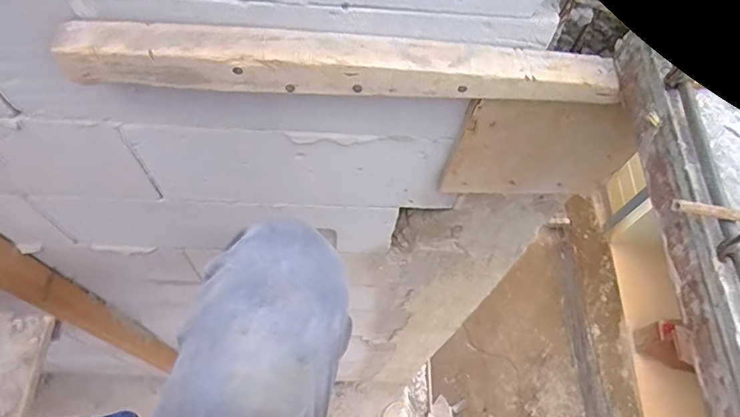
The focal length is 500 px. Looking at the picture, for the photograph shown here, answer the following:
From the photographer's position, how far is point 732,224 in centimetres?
34.8

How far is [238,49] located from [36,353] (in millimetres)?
644

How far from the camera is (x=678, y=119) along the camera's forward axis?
0.397 meters

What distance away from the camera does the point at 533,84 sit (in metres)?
0.487

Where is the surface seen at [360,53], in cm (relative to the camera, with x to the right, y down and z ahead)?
(-0.9, -14.7, 47.3)

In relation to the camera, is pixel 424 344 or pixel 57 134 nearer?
pixel 57 134

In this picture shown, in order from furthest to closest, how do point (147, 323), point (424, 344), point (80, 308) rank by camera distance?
point (424, 344) → point (147, 323) → point (80, 308)

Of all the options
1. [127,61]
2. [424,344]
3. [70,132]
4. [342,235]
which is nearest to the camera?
[127,61]

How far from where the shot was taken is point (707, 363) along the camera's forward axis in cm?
35.1

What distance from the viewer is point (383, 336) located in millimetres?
1566

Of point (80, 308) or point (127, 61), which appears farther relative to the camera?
point (80, 308)

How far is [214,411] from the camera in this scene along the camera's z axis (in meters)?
0.335

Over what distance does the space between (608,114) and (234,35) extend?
42.2 cm

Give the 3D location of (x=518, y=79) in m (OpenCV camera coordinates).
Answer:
(0.144, -0.125, 0.483)

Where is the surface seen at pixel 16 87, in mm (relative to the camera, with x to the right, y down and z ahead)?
(-408, -140, 575)

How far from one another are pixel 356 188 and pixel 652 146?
0.420 meters

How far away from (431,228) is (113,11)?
1.917ft

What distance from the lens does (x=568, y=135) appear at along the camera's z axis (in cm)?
60.8

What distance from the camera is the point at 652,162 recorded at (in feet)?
1.395

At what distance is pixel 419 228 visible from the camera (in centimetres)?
88.2

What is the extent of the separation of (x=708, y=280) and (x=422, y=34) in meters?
0.314

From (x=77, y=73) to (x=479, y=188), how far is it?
51.5 centimetres

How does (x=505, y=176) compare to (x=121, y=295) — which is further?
(x=121, y=295)
